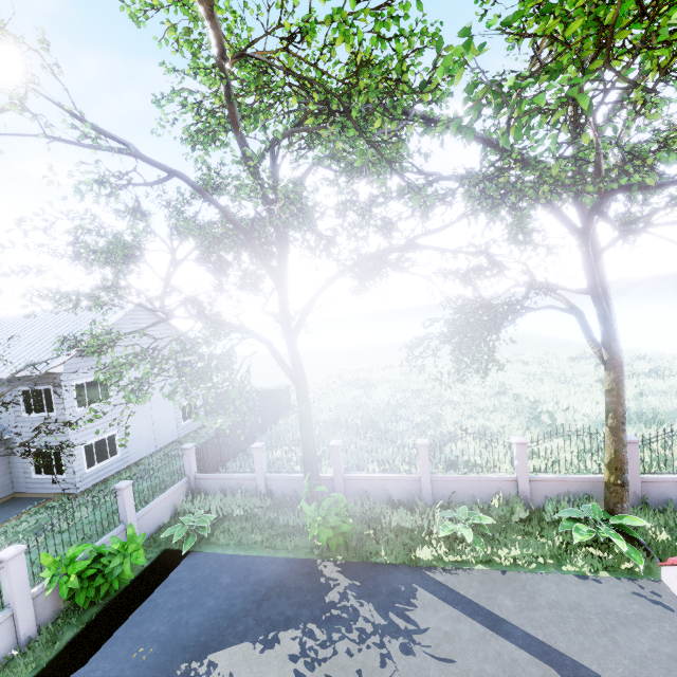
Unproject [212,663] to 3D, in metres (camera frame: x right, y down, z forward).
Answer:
(-2.82, 7.26, 7.55)

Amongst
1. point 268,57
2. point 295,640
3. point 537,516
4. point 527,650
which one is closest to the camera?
point 527,650

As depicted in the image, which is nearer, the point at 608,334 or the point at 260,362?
the point at 608,334

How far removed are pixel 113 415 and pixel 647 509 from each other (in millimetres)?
23126

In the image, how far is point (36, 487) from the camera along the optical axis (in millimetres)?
16188

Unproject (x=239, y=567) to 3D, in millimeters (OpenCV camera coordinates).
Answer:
(-3066, 7099, 10492)

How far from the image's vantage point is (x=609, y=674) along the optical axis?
6.56m

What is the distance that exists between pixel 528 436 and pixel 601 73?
16600 millimetres

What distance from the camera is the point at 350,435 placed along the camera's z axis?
19547 millimetres

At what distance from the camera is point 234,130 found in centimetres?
846

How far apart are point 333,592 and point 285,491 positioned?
514 centimetres

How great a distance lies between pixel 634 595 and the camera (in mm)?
8203

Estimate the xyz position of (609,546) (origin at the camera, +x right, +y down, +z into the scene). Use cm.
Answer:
(795, 609, 991)

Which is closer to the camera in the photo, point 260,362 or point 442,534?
point 442,534

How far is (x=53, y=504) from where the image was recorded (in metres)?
15.1

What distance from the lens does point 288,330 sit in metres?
12.5

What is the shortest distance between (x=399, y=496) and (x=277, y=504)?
4.97 m

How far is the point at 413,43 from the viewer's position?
4195 millimetres

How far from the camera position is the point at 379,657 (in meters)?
7.32

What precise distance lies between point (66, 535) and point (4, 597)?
518 centimetres

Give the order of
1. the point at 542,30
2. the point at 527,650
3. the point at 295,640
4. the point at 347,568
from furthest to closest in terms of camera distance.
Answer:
the point at 347,568 → the point at 295,640 → the point at 527,650 → the point at 542,30

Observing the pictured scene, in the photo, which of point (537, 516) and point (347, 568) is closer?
point (347, 568)

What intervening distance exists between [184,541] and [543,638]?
10.6m
